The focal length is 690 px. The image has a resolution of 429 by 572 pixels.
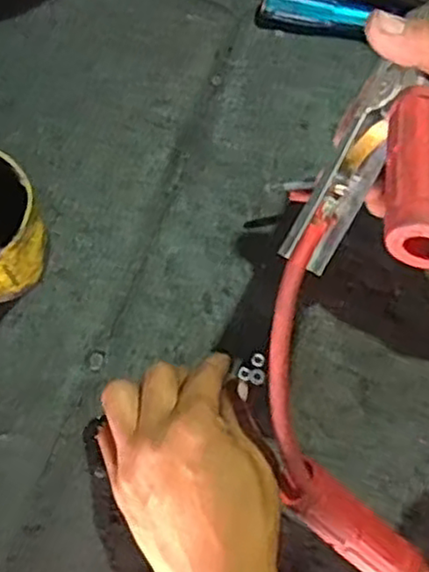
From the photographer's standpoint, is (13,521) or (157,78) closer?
(13,521)

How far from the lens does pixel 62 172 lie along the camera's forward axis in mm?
516

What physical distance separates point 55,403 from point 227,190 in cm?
20.3

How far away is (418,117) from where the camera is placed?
33.1 cm

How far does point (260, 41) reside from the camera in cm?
56.3

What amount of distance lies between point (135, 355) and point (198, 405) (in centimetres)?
11.4

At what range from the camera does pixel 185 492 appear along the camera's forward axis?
1.249ft

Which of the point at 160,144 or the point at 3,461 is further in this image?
the point at 160,144

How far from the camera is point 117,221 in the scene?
51.4 cm

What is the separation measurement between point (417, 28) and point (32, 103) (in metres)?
0.306

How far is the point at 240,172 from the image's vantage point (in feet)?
1.760

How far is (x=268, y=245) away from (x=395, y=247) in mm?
220

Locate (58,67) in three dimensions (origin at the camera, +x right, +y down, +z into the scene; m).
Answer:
(-0.128, -0.180, 0.536)

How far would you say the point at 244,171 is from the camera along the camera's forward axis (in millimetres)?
537

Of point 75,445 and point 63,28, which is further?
point 63,28

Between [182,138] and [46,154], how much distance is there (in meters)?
0.109

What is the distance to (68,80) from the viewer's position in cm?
53.6

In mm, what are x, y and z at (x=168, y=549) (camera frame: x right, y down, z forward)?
(-27, 139, 387)

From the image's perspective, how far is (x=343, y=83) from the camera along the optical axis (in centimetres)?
55.4

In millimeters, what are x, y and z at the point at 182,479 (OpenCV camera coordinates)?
(-20, 101, 382)

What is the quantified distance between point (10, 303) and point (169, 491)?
183 millimetres
